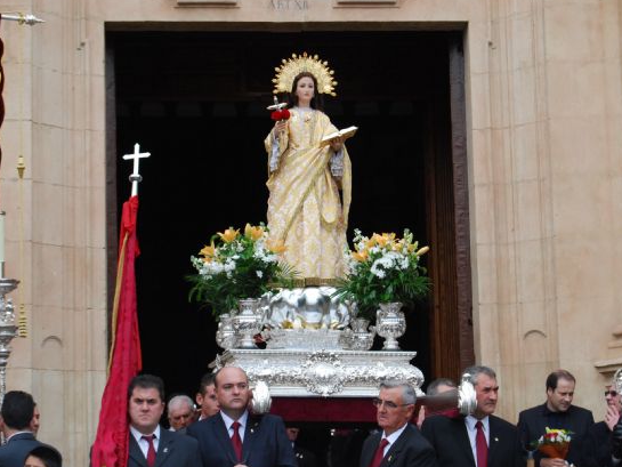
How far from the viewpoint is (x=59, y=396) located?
18.3 m

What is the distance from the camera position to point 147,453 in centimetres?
1210

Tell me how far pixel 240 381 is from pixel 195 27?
761 centimetres

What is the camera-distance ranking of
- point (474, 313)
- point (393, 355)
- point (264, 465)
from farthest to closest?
point (474, 313) → point (393, 355) → point (264, 465)

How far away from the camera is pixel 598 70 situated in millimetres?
18799

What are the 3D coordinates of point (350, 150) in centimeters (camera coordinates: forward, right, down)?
(2673, 55, -115)

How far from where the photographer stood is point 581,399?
59.6ft

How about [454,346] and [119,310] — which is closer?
[119,310]

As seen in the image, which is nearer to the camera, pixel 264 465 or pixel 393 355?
pixel 264 465

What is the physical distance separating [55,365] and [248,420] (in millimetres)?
6118

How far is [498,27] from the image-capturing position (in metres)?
19.3

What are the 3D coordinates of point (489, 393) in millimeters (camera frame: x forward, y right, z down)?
(13036, 1199, 1076)

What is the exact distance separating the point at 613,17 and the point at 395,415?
25.0 feet

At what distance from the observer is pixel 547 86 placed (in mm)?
18783

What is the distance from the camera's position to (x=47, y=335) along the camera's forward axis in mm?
18325

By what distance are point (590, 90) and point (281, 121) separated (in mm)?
3278

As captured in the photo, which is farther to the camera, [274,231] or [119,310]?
[274,231]

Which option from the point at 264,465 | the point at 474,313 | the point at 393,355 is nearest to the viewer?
the point at 264,465

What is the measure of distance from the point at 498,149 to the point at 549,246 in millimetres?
1152

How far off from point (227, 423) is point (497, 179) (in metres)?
7.22

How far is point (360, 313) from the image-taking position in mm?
16471

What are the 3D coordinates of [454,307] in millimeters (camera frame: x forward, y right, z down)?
(20942, 1555, 802)

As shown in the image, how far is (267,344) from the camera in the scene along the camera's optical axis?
16189mm
